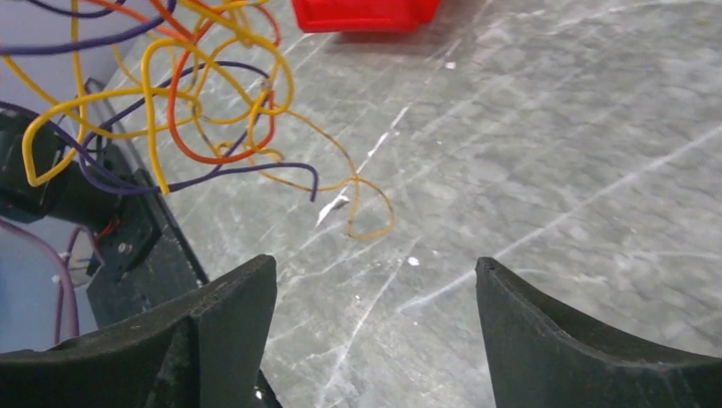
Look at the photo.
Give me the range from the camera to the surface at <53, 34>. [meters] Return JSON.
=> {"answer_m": 0.633}
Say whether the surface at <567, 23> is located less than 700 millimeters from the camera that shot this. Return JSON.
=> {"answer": true}
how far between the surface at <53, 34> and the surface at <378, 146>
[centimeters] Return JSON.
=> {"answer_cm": 57.2}
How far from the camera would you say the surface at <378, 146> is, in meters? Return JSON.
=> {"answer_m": 0.321}
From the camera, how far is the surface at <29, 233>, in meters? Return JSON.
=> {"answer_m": 0.580}
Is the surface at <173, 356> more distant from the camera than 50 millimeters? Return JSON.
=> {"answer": true}
